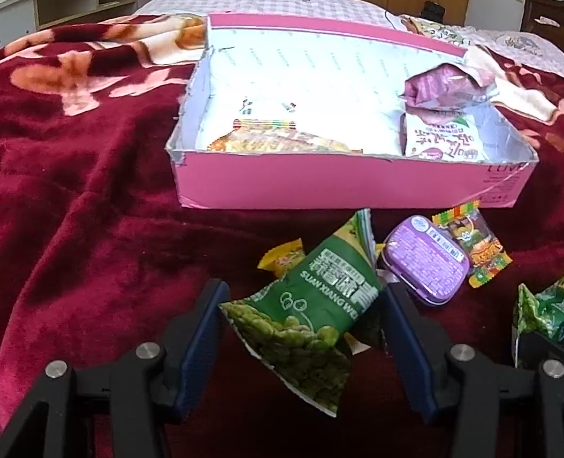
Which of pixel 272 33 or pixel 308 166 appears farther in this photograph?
pixel 272 33

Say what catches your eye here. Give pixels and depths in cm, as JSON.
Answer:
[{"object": "pink box", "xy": [347, 185], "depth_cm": 20.1}, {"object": "bed", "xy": [47, 185], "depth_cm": 19.0}]

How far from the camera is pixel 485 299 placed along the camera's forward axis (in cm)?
18.7

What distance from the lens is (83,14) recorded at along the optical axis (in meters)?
1.145

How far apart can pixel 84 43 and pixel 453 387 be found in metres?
0.548

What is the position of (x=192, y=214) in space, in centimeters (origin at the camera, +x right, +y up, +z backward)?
(-5.9, 0.9, -21.1)

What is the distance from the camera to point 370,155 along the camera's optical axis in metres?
0.183

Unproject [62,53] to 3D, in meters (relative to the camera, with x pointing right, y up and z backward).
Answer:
(-0.285, 0.213, -0.304)

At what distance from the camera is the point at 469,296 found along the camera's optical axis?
0.190 m

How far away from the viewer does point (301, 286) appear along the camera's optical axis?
11.4 centimetres

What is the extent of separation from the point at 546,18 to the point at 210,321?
7.880 feet

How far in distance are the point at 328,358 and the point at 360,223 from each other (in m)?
0.054

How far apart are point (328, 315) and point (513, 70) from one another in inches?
33.16

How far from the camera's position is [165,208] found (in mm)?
212

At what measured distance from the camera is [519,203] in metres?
0.242

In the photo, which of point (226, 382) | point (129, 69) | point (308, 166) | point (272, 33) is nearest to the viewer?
point (226, 382)

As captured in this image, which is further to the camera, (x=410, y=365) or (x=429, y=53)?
(x=429, y=53)

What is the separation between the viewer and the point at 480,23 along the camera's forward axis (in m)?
2.045
